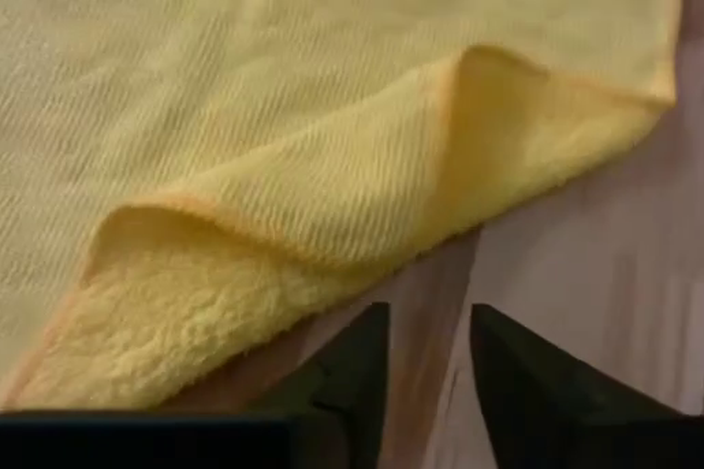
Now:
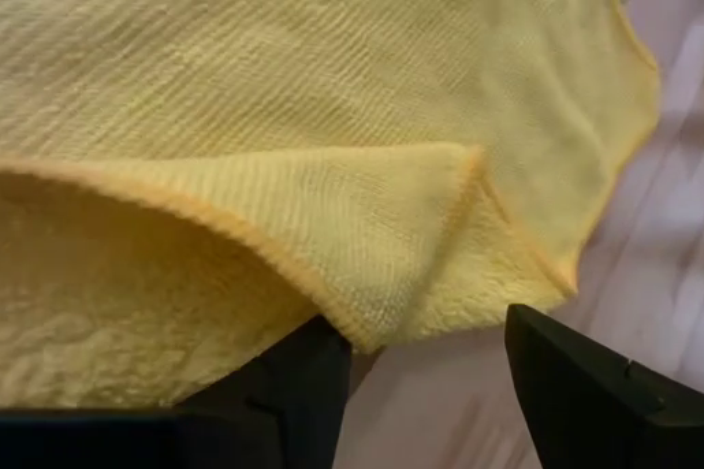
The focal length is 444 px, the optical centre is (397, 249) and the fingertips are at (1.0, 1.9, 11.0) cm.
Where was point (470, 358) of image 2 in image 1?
[590, 219]
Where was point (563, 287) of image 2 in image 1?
[651, 102]
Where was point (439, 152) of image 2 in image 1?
[414, 77]
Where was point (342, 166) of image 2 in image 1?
[329, 129]
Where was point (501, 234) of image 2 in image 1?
[540, 91]
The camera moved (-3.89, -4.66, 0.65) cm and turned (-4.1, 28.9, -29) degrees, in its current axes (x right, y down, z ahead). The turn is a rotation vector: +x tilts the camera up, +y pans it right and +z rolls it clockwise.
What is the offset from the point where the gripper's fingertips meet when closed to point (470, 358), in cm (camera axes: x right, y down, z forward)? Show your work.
Match in image 1: (590, 219)
Lens distortion: small
Corrected for the turn = (590, 219) rotated by (4.1, -28.9, 29) degrees = (363, 227)
Disparity in y = 227 - 358 = -131 px
Pixels from centre = 227 - 249 = -22 px
Depth = (focal length * move down - pixels from centre * move ahead) / disparity = (444 * (-4.66) - (-22) * 0.65) / (-131) = (-2069.04 - (-14.3)) / (-131) = -2054.74 / (-131) = 15.7 cm
Right of the camera = (x - centre x) * depth / focal length = (470 - 397) * 15.7 / 444 = 2.6 cm
Down from the camera = (y - centre y) * depth / focal length = (358 - 249) * 15.7 / 444 = 3.9 cm
Offset = (right, down, depth) - fingertips = (2.6, 3.9, 15.7) - (1.0, 1.9, 11.0) = (1.6, 2.0, 4.7) cm
Is that point where the fingertips would close? no
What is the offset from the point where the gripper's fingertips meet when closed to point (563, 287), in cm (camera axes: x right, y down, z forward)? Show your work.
Match in image 1: (651, 102)
Lens distortion: small
Corrected for the turn = (651, 102) rotated by (4.1, -28.9, 29) degrees = (453, 165)
Disparity in y = 165 - 287 = -122 px
Pixels from centre = 165 - 249 = -84 px
Depth = (focal length * move down - pixels from centre * move ahead) / disparity = (444 * (-4.66) - (-84) * 0.65) / (-122) = (-2069.04 - (-54.6)) / (-122) = -2014.44 / (-122) = 16.5 cm
Right of the camera = (x - centre x) * depth / focal length = (563 - 397) * 16.5 / 444 = 6.2 cm
Down from the camera = (y - centre y) * depth / focal length = (287 - 249) * 16.5 / 444 = 1.4 cm
Offset = (right, down, depth) - fingertips = (6.2, 1.4, 16.5) - (1.0, 1.9, 11.0) = (5.2, -0.5, 5.5) cm
Is that point where the fingertips would close? no
